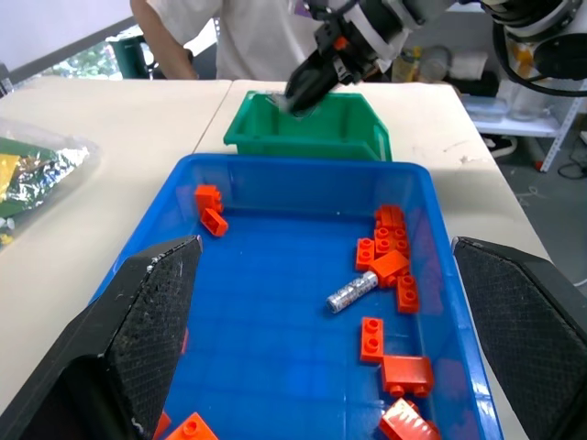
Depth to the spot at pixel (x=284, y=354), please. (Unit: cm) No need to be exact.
26cm
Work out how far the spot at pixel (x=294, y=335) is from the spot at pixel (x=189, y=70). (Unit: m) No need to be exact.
0.80m
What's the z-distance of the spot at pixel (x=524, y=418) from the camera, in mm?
70mm
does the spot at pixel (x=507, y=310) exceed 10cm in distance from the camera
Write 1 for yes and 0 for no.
0
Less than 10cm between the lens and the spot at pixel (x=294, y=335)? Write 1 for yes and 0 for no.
0
